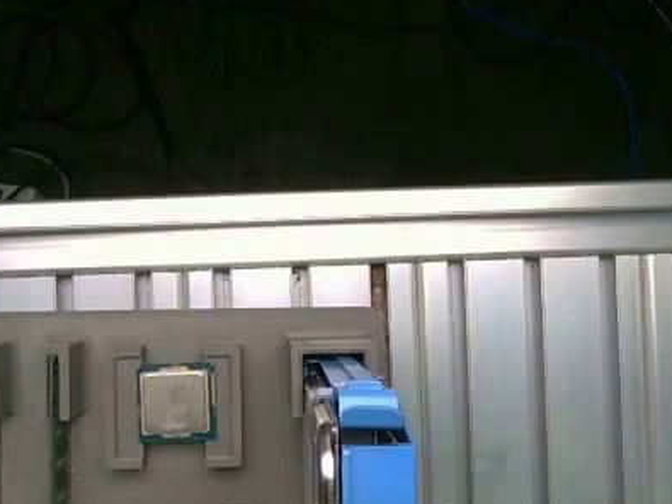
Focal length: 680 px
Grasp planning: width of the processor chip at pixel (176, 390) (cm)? Somewhere near 3.4 centimetres.
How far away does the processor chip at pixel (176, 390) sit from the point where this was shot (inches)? Looks like 12.5 inches.
